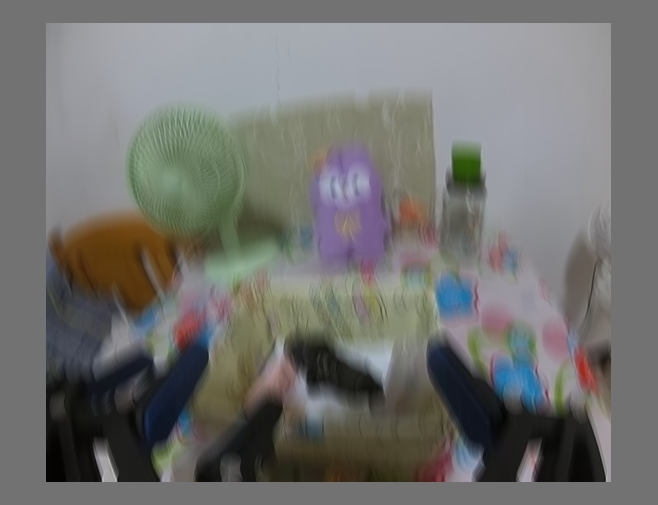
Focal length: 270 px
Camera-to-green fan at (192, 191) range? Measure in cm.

36.0

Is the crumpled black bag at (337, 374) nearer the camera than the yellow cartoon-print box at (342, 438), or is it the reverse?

yellow cartoon-print box

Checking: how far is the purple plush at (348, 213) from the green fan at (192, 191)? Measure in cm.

25.6

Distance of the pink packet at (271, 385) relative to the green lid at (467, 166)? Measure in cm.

40.7

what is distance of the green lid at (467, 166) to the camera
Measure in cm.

37.6

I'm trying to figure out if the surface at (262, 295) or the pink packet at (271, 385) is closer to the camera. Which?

pink packet at (271, 385)

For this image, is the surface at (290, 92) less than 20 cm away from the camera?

no

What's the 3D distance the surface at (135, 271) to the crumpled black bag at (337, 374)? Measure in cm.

81.6

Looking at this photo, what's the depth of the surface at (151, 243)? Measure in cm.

66.4

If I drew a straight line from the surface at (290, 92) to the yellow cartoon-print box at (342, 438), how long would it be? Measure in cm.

55.8

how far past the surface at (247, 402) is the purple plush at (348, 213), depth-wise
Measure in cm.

24.5

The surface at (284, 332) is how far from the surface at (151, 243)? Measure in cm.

59.2

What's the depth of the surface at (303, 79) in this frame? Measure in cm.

45.9

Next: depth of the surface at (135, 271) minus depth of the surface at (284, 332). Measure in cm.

42.9

